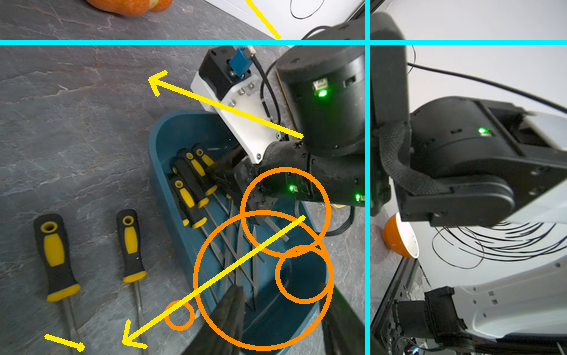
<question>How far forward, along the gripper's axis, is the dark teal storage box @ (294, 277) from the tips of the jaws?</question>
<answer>Around 0.136 m.</answer>
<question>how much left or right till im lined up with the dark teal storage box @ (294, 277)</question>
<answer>Right by 0.020 m.</answer>
